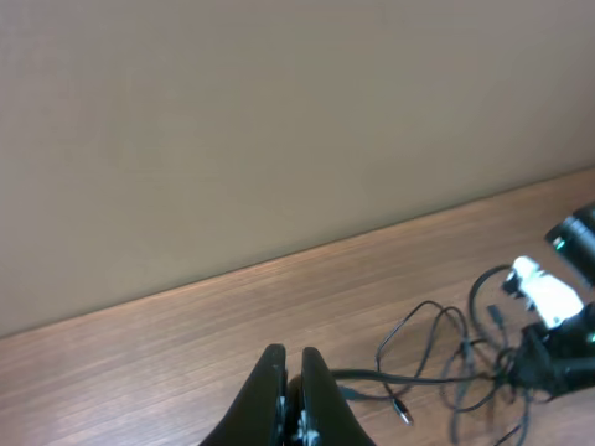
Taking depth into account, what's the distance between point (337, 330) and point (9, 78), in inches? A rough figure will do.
My estimate is 19 in.
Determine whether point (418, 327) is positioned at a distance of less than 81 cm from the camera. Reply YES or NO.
YES
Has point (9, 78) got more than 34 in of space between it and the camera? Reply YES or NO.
NO
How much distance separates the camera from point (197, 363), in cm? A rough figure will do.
Its depth is about 57 cm.
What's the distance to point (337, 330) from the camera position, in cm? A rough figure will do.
Around 58 cm.
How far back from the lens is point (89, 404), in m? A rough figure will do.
Close to 0.55 m.
